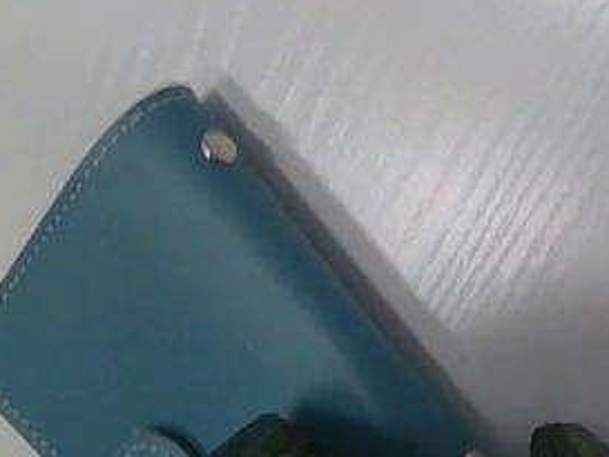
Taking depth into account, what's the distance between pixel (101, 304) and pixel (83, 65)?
5.1cm
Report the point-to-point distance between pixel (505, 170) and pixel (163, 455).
8.4cm
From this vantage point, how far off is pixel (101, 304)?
17.3cm
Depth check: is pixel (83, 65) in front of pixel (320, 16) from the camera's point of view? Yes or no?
no
